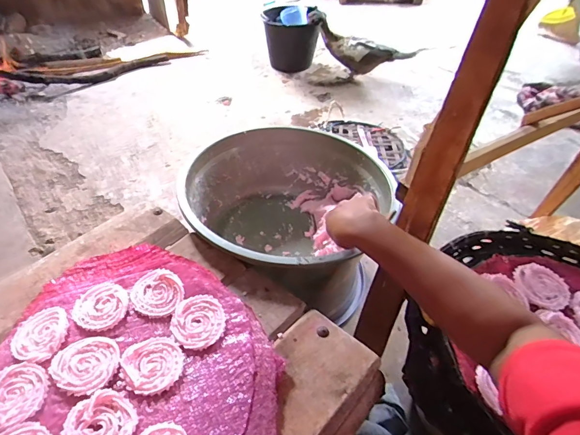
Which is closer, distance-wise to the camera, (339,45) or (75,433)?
(75,433)

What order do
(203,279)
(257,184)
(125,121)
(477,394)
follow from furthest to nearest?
(125,121) > (257,184) > (203,279) > (477,394)

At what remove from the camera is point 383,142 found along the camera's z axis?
5.049 feet

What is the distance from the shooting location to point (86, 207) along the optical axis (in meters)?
1.22

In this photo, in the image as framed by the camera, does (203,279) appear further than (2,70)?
No

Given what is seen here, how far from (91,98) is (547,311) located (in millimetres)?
1904

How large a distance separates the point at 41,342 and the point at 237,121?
1.30m

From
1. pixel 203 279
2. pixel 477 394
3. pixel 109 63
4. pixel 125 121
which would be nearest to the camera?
pixel 477 394

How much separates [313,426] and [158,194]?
3.202 feet

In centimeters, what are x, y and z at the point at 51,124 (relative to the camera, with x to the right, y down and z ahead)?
(-104.5, -40.9, 161.7)

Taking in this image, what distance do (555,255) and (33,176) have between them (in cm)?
154.5

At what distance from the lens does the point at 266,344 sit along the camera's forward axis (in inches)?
20.51

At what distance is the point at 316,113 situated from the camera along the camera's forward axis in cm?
170.3

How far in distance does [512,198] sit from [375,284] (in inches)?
32.85

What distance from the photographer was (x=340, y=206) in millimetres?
587

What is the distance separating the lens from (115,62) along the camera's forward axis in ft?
6.67

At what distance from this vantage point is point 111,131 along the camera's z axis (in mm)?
1542

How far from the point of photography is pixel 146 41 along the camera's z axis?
2.31m

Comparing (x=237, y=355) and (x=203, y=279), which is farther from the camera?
(x=203, y=279)

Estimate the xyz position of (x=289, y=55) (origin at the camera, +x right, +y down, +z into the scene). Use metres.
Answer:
(-0.009, -0.849, 2.027)

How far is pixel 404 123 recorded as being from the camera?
65.12 inches

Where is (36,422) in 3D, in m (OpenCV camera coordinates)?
(-0.295, 0.238, 0.428)

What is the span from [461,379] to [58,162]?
1467mm
